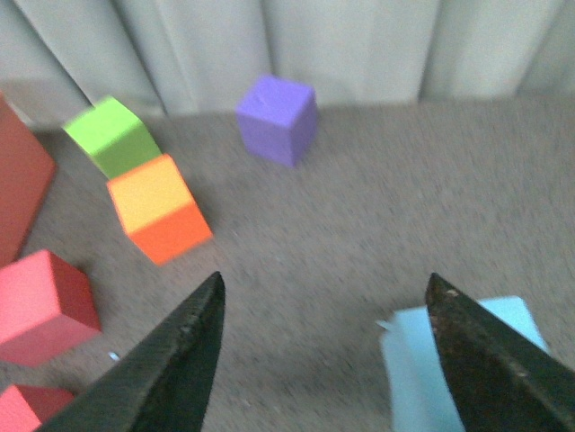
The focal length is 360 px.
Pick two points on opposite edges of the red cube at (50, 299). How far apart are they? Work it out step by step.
Physical size ≈ 8.8 cm
Edges: (50, 252), (50, 358)
Size in pixels = 358 − 252 = 106 px
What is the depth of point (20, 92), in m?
0.408
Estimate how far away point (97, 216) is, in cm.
36.6
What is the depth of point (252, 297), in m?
0.310
